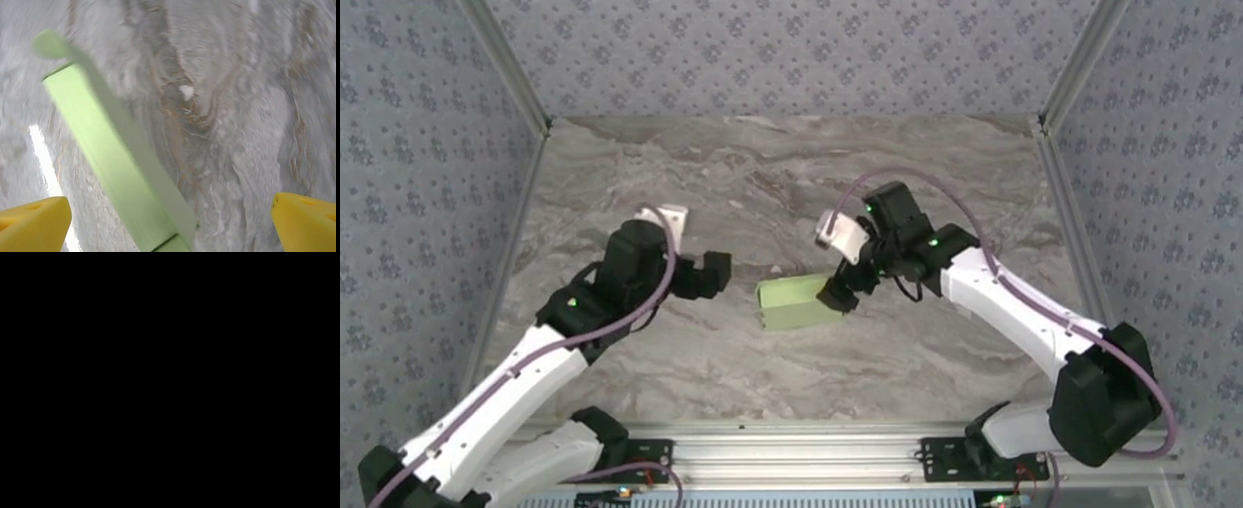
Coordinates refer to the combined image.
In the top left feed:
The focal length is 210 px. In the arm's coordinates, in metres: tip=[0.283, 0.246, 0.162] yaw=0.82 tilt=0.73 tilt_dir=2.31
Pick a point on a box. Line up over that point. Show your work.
Box: at (118, 174)
Spot straight below the gripper: (161, 194)
Gap right in the picture ≈ -0.031 m
Gap up in the picture ≈ 0.016 m
Picture right, in the arm's axes = (cos(yaw), sin(yaw)) = (cos(0.82), sin(0.82)) = (0.682, 0.731)
Picture up, in the arm's axes = (-sin(yaw), cos(yaw)) = (-0.731, 0.682)
Move = gap right · picture right + gap up · picture up = -0.031 · (0.682, 0.731) + 0.016 · (-0.731, 0.682) = (-0.033, -0.012) m
New position = tip + move = (0.283, 0.246) + (-0.033, -0.012) = (0.250, 0.234) m
Length of the move = √((-0.033)² + (-0.012)²) = 0.035 m
Lined up already (within 0.02 m)? 0.035 ≥ 0.02, so no
